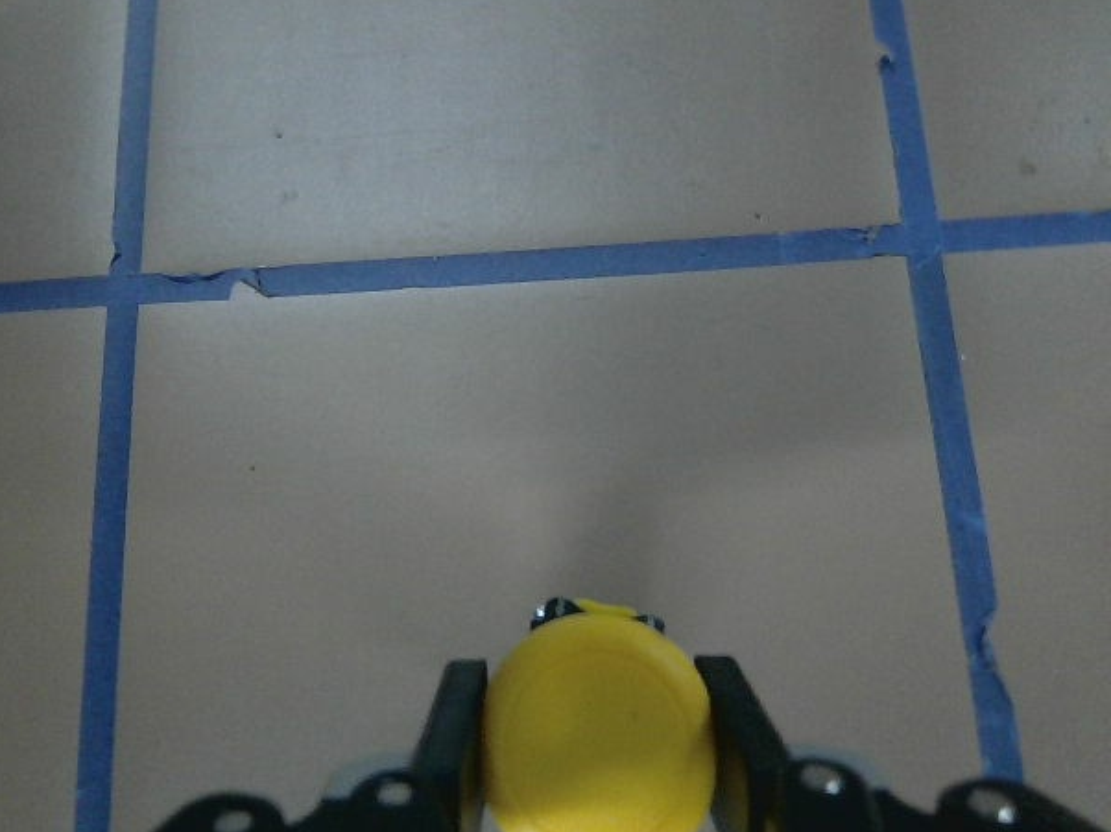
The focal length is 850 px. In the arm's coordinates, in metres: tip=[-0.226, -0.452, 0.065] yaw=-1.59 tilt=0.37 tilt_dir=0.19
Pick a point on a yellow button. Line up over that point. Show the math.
Yellow button: at (600, 759)
Going straight down, the gripper lands at: (589, 719)
Error right in the picture ≈ 0.002 m
Error up in the picture ≈ -0.005 m
Picture right, in the arm's axes = (cos(yaw), sin(yaw)) = (cos(-1.59), sin(-1.59)) = (-0.019, -1.000)
Picture up, in the arm's axes = (-sin(yaw), cos(yaw)) = (1.000, -0.019)
Move = error right · picture right + error up · picture up = 0.002 · (-0.019, -1.000) + (-0.005) · (1.000, -0.019) = (-0.005, -0.002) m
Target = tip + move = (-0.226, -0.452) + (-0.005, -0.002) = (-0.231, -0.454) m
Length of the move = √((-0.005)² + (-0.002)²) = 0.005 m
Lined up already (within 0.02 m)? 0.005 < 0.02, so yes
